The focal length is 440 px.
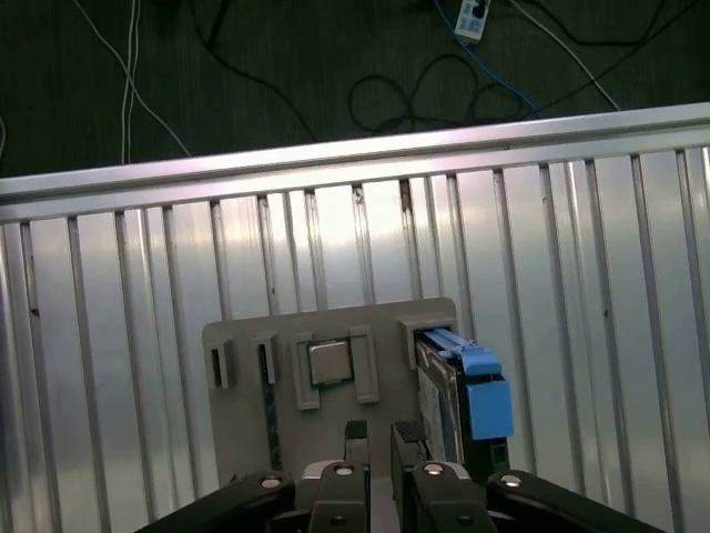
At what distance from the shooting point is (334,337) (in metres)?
0.36

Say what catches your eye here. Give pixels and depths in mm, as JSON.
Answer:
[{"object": "small square chip", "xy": [328, 360], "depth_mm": 349}]

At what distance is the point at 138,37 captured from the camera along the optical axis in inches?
47.67

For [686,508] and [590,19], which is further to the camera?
[590,19]

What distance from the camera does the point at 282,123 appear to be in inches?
47.74

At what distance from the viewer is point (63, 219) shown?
0.36 m

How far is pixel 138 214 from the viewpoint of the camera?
1.200 feet

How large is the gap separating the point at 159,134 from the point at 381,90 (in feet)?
2.06

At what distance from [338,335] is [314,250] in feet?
0.24

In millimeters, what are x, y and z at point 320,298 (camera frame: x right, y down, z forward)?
(-27, 22, 370)

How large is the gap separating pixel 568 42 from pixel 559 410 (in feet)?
4.01

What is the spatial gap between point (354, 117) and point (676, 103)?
909 millimetres

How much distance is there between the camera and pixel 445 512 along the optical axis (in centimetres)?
8.9

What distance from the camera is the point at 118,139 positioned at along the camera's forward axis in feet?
3.98

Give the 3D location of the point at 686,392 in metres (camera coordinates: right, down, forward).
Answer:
(0.284, 0.103, 0.371)

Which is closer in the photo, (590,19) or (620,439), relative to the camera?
(620,439)

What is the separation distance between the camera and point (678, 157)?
0.38 metres
